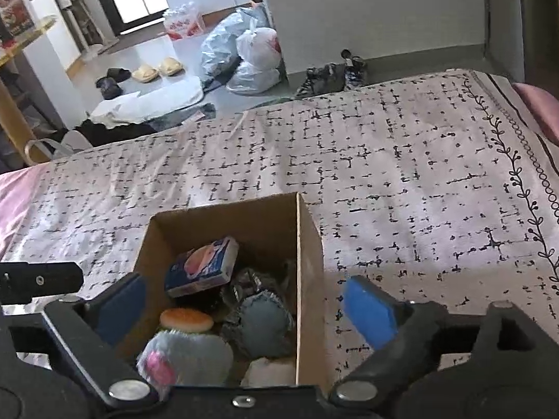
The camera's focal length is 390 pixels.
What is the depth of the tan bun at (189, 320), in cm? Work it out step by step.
Actual span ≈ 5.0 cm
Edges: (159, 318), (214, 323)
Span in the image = √((214 − 159)² + (323 − 318)²) = 55 px
Distance = focal length × actual span / span in the image = 390 × 5.0 / 55 = 35.5 cm
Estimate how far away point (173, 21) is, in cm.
248.2
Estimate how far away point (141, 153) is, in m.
0.689
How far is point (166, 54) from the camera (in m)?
2.443
